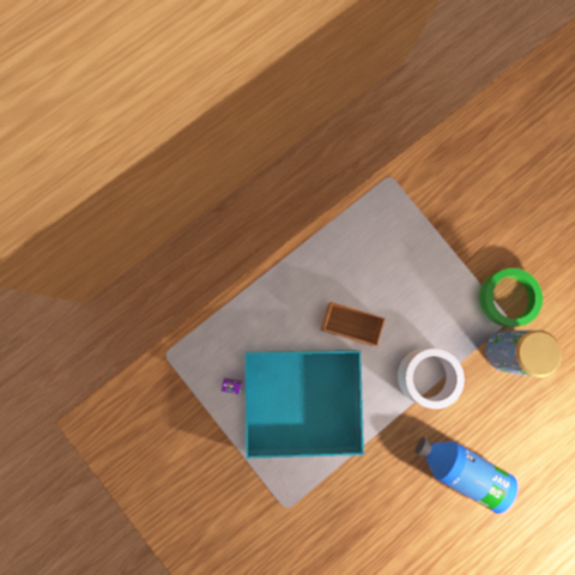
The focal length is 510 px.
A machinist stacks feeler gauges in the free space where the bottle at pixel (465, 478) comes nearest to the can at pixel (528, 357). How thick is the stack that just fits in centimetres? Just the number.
14.6

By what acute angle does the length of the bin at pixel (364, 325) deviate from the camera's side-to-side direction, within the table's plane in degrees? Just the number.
17

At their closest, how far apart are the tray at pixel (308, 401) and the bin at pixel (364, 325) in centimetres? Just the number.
1.5

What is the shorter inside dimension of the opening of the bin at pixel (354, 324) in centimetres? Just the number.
4.6

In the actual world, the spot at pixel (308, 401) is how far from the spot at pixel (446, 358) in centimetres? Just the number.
24.2

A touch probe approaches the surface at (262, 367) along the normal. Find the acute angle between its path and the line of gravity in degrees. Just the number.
0

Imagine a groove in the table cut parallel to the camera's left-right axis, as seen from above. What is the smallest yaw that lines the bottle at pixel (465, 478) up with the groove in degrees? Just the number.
30

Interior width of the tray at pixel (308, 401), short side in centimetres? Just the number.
16.1

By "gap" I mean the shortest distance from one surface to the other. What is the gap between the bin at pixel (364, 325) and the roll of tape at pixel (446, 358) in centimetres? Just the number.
6.0

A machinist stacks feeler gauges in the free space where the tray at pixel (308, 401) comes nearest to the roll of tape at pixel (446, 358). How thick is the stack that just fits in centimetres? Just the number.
7.5

